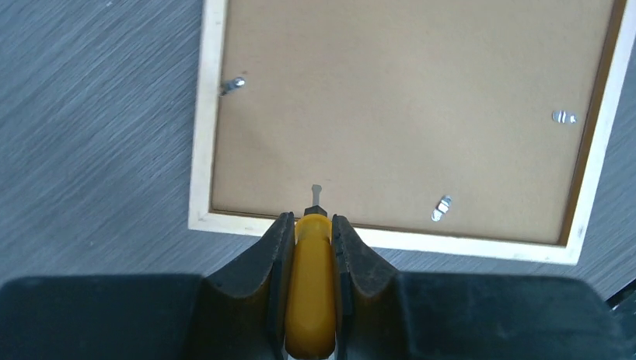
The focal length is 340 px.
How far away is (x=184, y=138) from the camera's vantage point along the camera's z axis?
267 millimetres

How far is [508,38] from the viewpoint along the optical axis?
269 mm

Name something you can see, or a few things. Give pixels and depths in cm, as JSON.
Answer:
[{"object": "yellow-handled screwdriver", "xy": [310, 288], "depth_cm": 9.6}]

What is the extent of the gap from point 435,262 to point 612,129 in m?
0.197

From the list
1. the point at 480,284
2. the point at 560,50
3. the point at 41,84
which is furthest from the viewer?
the point at 560,50

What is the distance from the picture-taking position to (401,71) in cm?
26.6

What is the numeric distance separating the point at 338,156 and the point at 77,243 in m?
0.226

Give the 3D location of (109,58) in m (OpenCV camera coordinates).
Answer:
(-0.159, -0.092, 0.253)

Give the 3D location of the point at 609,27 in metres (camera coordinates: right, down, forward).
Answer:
(0.241, -0.126, 0.276)

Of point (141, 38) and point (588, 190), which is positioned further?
point (588, 190)

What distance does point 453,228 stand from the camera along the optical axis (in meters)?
0.292

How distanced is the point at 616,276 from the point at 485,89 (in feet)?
0.757

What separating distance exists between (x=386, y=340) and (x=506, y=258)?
31.0 centimetres

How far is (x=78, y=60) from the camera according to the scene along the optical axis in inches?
9.88

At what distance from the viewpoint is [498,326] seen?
31mm

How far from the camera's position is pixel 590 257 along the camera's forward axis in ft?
1.040

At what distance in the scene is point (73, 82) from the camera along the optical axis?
0.253 metres

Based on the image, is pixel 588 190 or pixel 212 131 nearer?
pixel 212 131
